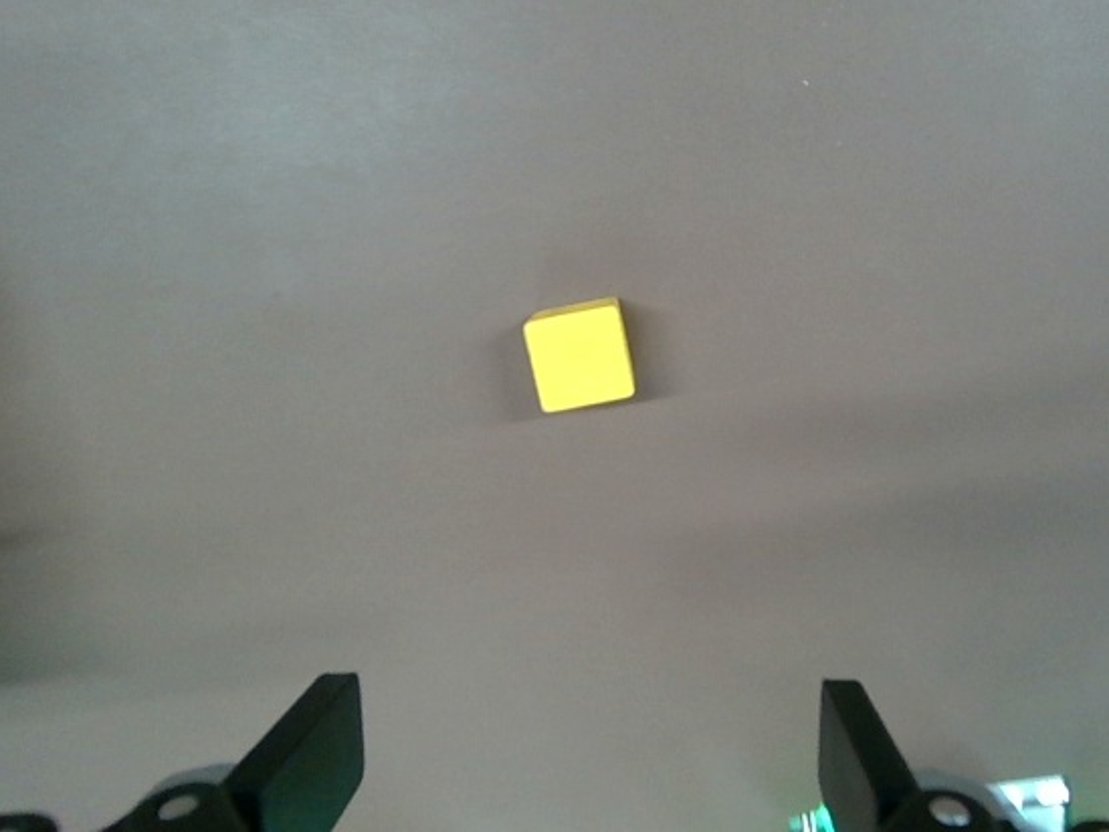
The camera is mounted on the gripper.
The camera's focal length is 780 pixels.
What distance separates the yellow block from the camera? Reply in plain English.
The camera is separated from the yellow block by 15.8 inches.
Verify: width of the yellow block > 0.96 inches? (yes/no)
Yes.
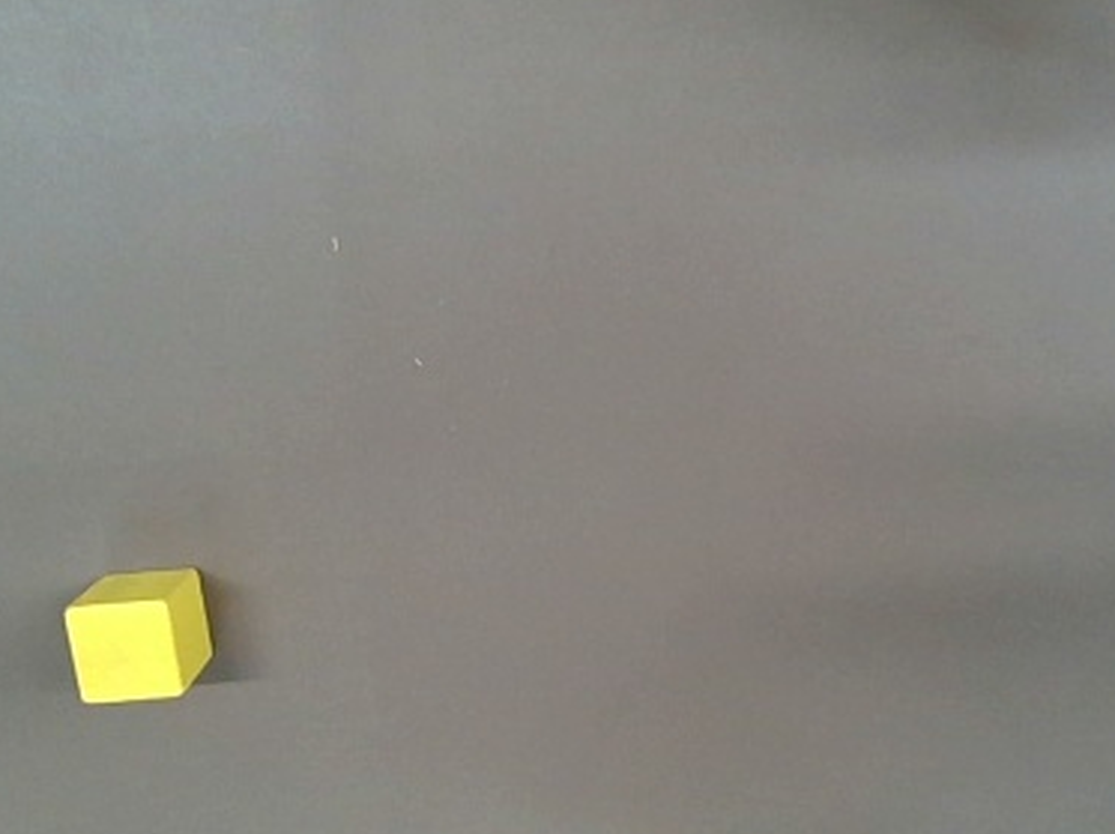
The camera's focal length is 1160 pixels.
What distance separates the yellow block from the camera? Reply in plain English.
The camera is separated from the yellow block by 21.2 inches.
